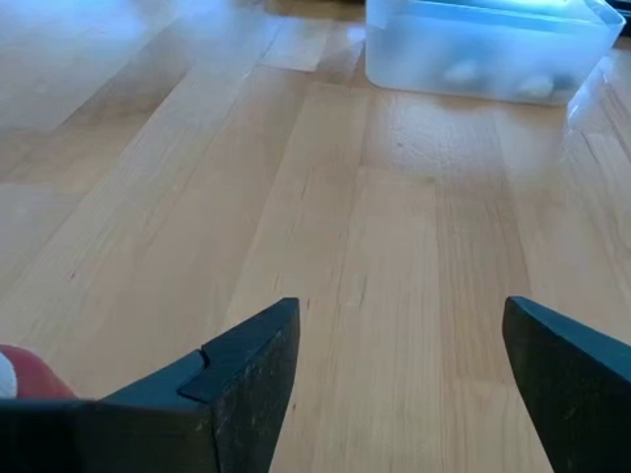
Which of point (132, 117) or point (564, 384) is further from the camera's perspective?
point (132, 117)

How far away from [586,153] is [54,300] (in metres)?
0.339

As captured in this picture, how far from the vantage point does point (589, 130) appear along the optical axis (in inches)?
12.43

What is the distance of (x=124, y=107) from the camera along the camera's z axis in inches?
11.85

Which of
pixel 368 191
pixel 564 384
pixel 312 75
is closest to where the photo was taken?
pixel 564 384

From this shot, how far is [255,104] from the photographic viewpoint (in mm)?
312

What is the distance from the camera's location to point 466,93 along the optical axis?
33.8 cm

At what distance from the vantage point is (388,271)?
0.695ft

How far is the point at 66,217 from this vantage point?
0.227 m

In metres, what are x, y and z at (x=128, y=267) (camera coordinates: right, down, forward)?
(-0.087, 0.015, 0.207)

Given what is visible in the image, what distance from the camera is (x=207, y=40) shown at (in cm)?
38.1

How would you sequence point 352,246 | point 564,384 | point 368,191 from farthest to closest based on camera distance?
point 368,191 > point 352,246 > point 564,384

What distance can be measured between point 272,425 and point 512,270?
0.173 m

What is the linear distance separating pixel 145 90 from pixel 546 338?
0.317 meters

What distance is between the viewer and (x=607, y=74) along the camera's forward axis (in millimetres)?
388

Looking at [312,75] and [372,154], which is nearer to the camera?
[372,154]

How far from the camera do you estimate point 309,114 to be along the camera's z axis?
1.006 ft

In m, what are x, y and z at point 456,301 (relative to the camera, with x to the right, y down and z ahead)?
(0.068, 0.031, 0.200)

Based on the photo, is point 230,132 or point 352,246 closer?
point 352,246

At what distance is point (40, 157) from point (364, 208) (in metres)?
0.191

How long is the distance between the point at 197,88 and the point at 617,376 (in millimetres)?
322

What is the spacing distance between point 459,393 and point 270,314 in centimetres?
11.3

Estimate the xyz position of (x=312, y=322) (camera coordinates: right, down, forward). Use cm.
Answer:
(-0.1, 3.8, 19.0)
